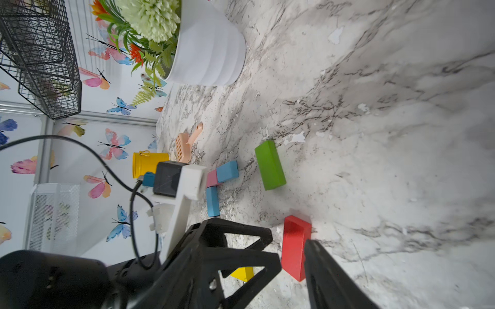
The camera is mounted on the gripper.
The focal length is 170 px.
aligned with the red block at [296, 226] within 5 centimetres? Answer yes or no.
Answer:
No.
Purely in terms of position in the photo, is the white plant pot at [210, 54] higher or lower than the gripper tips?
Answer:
Higher.
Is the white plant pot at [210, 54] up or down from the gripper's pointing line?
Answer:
Up.
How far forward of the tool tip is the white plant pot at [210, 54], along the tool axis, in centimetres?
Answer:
~22.5 centimetres.
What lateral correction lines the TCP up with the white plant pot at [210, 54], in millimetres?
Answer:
Left by 58 millimetres.
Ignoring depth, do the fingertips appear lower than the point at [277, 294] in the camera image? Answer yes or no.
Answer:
No.
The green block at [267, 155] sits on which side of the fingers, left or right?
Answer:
Right.
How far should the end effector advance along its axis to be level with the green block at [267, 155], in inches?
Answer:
~5.9 inches.
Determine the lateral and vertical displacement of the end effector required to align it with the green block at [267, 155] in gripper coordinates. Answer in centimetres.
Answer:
Right by 2.4 centimetres, then down by 2.0 centimetres.
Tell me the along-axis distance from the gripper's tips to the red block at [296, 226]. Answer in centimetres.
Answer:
~8.0 centimetres.
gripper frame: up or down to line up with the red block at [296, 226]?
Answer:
Down.
